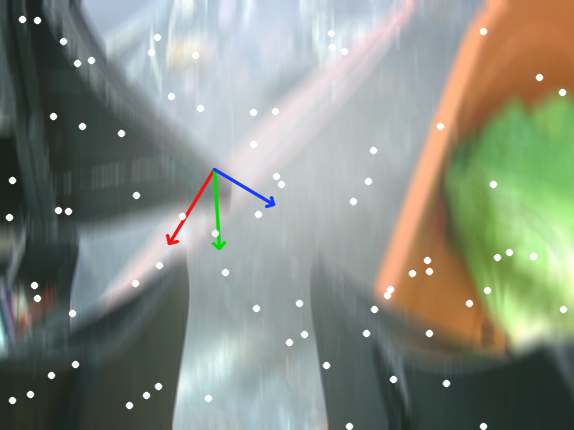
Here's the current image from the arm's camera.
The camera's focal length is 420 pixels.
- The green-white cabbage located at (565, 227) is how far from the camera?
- about 211 mm
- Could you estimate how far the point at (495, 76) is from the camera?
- about 274 mm
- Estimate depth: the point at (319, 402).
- about 329 mm
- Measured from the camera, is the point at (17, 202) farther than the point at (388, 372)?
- yes
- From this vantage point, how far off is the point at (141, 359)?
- about 82 mm
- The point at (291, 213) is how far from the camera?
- about 390 mm
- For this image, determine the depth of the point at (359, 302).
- about 102 mm
